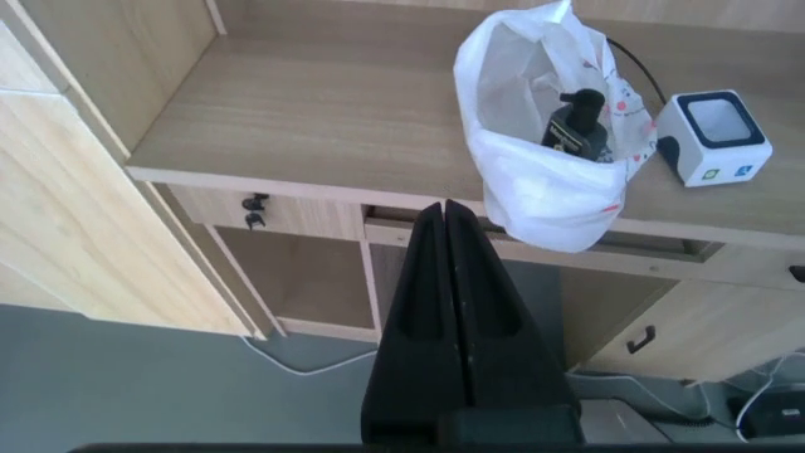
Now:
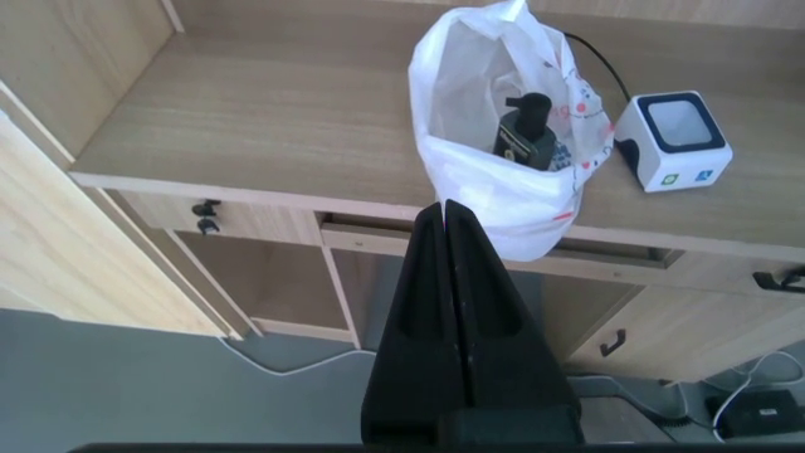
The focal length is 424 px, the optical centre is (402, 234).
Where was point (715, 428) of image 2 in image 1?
[738, 428]
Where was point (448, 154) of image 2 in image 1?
[502, 147]
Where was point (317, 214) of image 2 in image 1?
[363, 208]
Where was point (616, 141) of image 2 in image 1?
[658, 137]
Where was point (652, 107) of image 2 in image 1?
[691, 105]
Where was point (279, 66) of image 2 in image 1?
[321, 66]
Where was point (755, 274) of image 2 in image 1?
[791, 268]
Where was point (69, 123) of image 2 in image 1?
[127, 119]
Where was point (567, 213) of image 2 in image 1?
[615, 205]
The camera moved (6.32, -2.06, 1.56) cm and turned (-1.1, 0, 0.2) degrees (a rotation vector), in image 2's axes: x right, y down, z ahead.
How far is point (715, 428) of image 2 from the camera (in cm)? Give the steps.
Match in image 1: (738, 428)
Lens distortion: small
Without the rotation = (738, 428) rotated by (1.1, 0, -0.2) degrees = (736, 417)
Parallax in x = 736 - 715 = 21 px
Pixels from centre = 736 - 402 = 334 px
Depth = (focal length × move right - pixels from centre × move ahead) / parallax = (424 × 6.32 - 334 × 1.56) / 21 = (2679.68 - 521.04) / 21 = 2158.64 / 21 = 102.8 cm
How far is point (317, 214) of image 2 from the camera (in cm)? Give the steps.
Match in image 1: (363, 208)
Lens distortion: small
Without the rotation = (363, 208) rotated by (1.1, 0, -0.2) degrees = (363, 200)
Parallax in x = 363 - 317 = 46 px
Pixels from centre = 363 - 402 = -39 px
Depth = (focal length × move right - pixels from centre × move ahead) / parallax = (424 × 6.32 - (-39) × 1.56) / 46 = (2679.68 - (-60.84)) / 46 = 2740.52 / 46 = 59.6 cm
